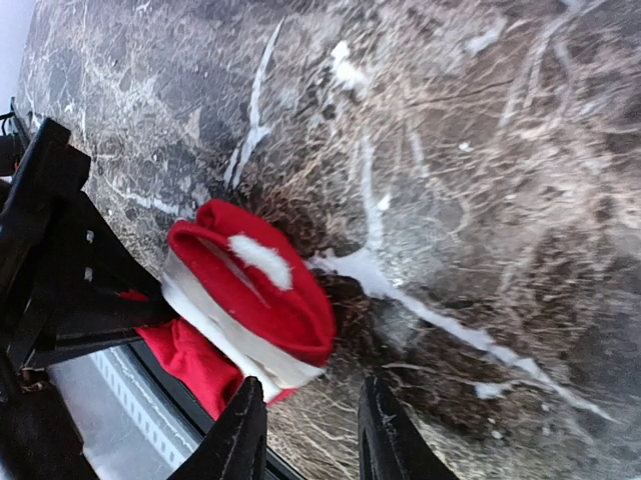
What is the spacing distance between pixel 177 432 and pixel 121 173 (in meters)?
0.177

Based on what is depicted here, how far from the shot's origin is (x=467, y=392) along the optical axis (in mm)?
98

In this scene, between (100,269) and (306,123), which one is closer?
(306,123)

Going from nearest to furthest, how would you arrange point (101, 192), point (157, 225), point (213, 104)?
point (213, 104)
point (157, 225)
point (101, 192)

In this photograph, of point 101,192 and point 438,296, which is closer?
point 438,296

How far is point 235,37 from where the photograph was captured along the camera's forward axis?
0.129 metres

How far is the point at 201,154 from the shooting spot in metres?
0.148

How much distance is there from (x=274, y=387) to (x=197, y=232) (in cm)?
6.8

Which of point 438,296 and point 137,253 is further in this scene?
point 137,253

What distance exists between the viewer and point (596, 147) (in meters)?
0.069

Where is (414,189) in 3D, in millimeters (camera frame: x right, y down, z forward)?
(31, -15, 100)

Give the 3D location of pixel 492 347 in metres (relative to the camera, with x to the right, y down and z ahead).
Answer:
(0.056, 0.033, 0.092)

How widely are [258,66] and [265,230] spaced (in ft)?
0.217

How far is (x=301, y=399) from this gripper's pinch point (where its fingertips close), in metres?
0.047

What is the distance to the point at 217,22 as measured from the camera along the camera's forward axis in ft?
0.439

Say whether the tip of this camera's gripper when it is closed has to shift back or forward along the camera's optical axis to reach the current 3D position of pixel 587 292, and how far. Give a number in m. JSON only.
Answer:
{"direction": "back", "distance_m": 0.019}

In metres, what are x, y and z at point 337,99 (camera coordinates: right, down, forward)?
(0.009, -0.047, 0.109)

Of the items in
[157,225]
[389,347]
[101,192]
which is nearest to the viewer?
[389,347]

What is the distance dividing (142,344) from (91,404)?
0.719ft

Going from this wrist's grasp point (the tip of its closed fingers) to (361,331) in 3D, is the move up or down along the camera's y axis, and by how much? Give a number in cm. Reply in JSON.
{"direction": "up", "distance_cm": 1.9}

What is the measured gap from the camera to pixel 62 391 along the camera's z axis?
0.414m

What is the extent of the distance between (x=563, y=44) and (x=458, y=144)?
0.046 metres

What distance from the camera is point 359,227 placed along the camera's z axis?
0.112 m

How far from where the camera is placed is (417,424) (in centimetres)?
10.9

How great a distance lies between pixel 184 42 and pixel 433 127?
13.2cm

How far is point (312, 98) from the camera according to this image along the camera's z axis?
4.48 inches

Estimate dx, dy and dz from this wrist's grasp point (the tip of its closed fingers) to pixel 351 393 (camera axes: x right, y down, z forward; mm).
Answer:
(15, 7, 29)
